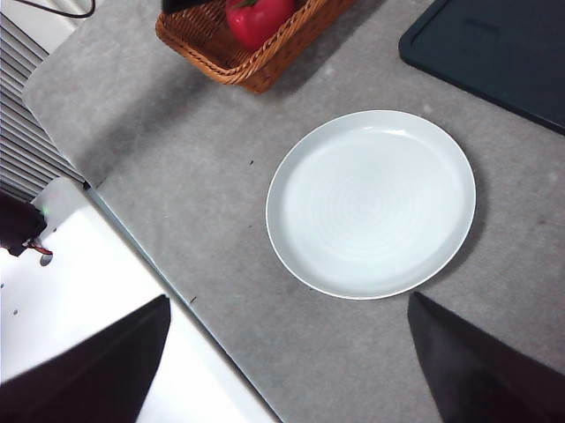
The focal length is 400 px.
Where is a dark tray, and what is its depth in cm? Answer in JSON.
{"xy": [499, 48], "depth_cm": 38.3}
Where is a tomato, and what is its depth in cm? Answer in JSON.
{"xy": [253, 19], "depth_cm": 44.0}
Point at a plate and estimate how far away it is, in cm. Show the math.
Position in the image: (372, 196)
Opposite edges: (267, 204), (474, 204)
Span in pixels = 474 - 267 = 207 px
True span ~ 18.3 cm
Depth = focal length * true span / span in pixels = 400 * 18.3 / 207 = 35.4 cm
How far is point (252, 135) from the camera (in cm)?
45.5
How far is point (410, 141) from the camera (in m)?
0.38
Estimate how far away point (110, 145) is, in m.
0.53
